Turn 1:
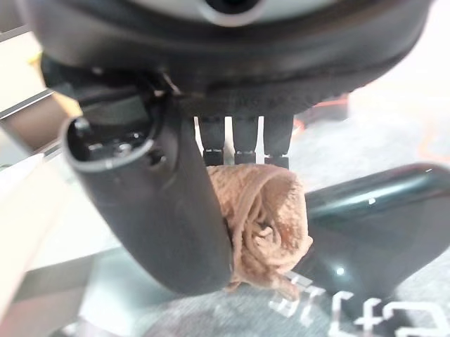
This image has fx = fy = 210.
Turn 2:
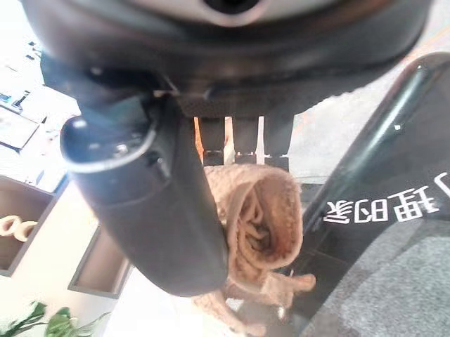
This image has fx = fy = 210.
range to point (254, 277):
0.091 m
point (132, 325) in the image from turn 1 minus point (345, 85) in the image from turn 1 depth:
0.092 m
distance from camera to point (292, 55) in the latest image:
0.046 m
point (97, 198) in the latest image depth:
0.048 m
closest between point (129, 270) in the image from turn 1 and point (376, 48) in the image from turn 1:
Point (376, 48) in the image from turn 1
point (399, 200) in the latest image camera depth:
0.158 m
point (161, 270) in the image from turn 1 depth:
0.067 m
